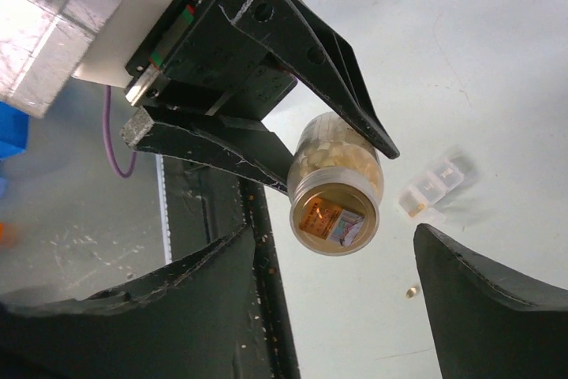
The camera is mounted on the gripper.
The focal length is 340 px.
Operator: how far ahead of the gripper tips is the bottle near [335, 174] along its axis
Robot: 2.0 cm
